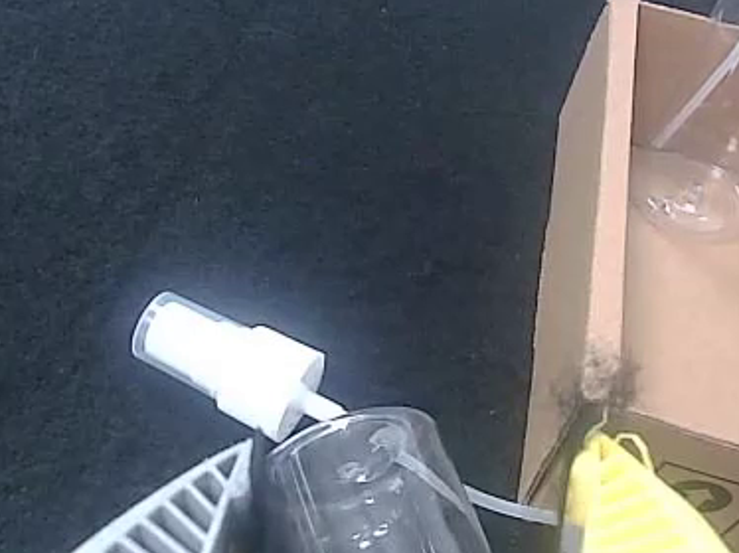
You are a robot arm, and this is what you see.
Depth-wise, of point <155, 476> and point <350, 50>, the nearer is point <155, 476>.
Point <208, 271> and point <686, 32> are 16.5 cm apart.
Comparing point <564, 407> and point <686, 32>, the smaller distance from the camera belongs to point <564, 407>.
